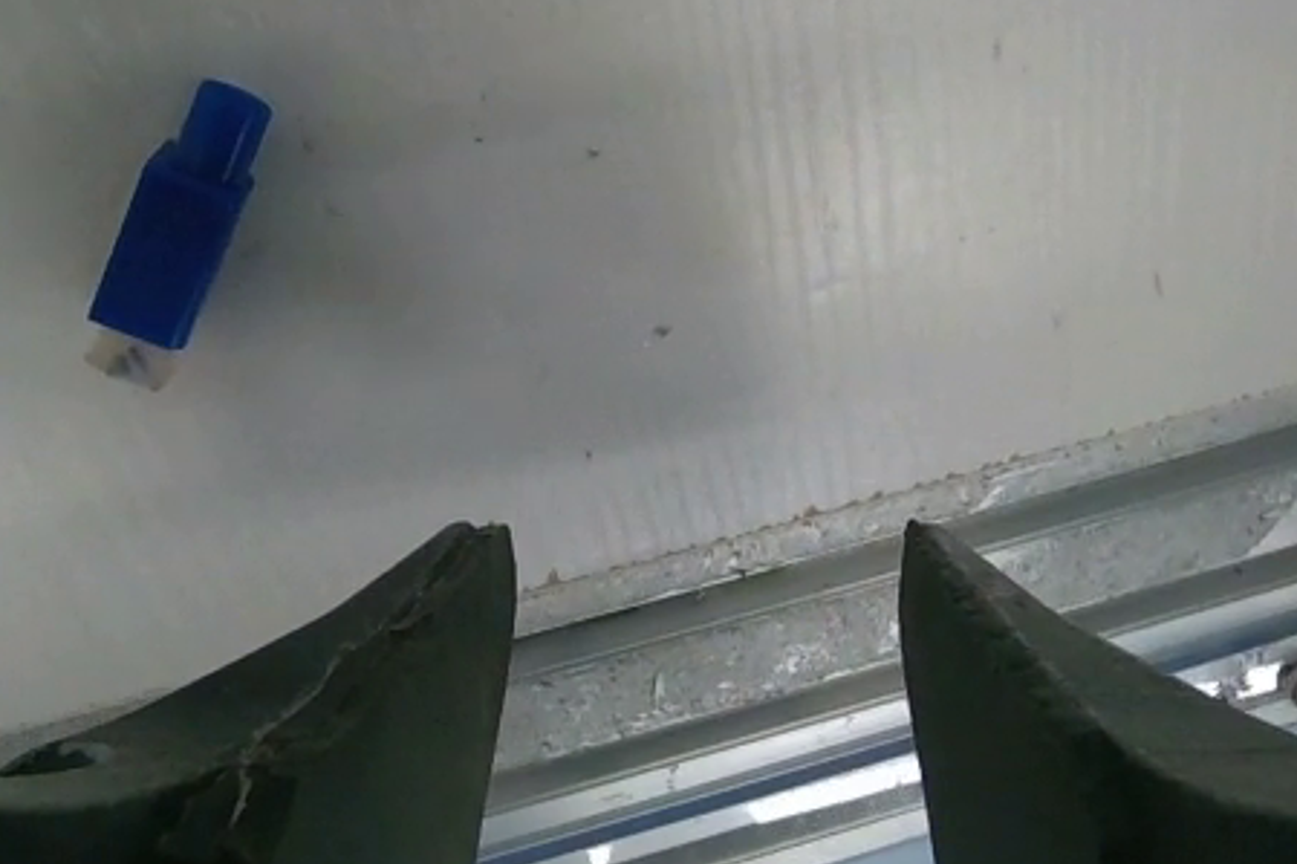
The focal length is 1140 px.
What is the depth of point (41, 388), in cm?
15.7
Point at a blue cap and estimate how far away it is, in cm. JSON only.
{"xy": [192, 195], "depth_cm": 13.9}
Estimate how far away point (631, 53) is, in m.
0.153
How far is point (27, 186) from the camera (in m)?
0.145
